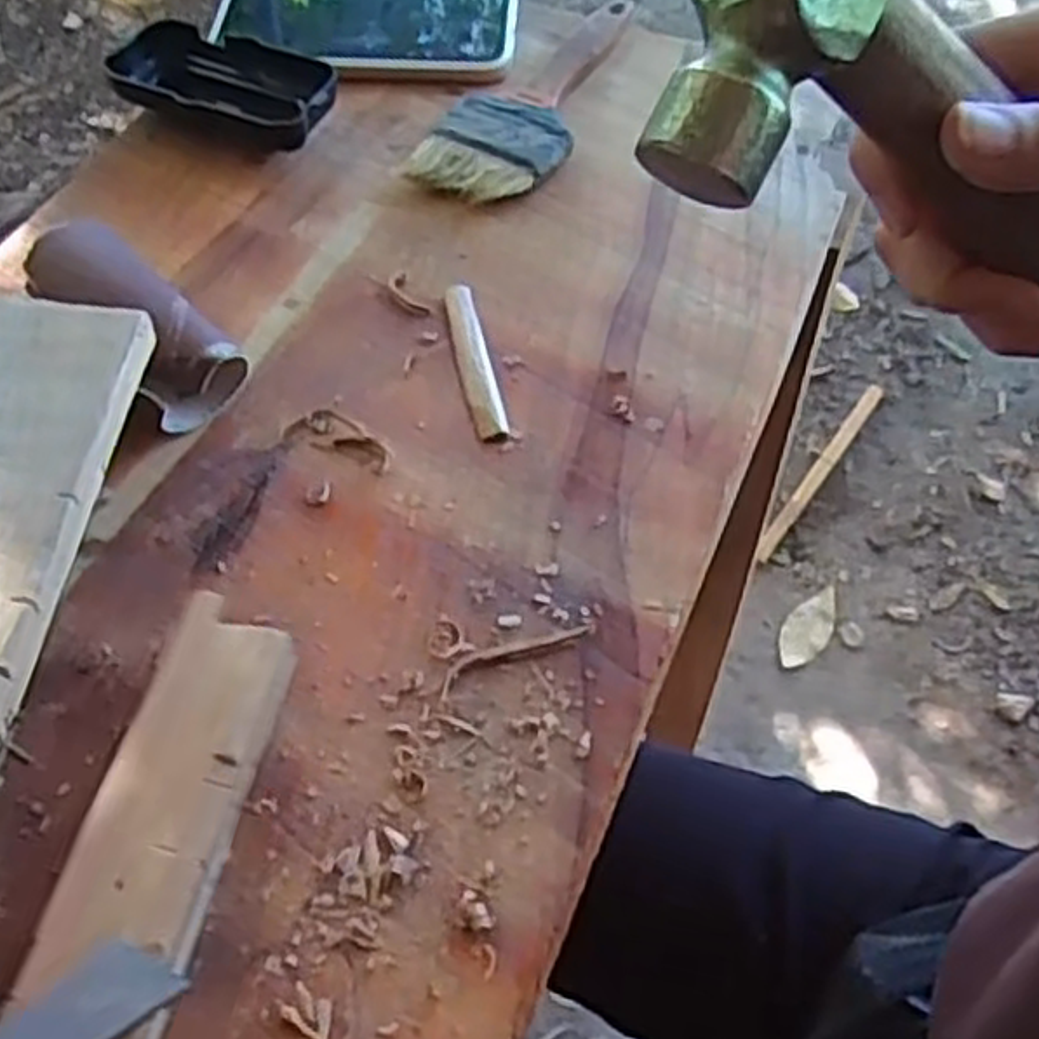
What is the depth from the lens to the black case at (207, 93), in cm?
54.9
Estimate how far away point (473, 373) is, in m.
0.446
